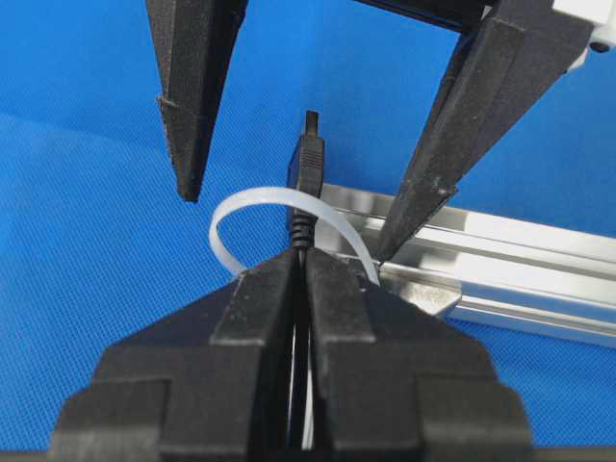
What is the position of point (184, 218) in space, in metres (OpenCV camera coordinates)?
(-0.045, -0.008, 0.233)

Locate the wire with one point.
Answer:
[305,167]

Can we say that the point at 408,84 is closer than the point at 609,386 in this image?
No

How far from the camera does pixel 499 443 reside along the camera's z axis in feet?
0.220

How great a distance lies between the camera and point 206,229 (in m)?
0.231

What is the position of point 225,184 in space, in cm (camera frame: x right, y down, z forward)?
(-3.0, -2.2, 24.3)

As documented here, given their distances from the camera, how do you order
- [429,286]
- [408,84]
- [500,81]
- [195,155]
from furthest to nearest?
[408,84] → [429,286] → [195,155] → [500,81]

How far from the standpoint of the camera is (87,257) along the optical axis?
0.220 meters

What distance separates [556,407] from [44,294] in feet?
0.578

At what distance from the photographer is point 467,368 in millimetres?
78

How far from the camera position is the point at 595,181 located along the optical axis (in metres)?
0.266

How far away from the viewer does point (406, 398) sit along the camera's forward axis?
7.3 cm

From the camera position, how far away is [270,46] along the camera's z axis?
0.289 m

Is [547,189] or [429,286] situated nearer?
[429,286]

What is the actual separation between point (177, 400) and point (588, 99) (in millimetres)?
280

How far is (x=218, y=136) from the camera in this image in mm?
256

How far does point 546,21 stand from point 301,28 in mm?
194
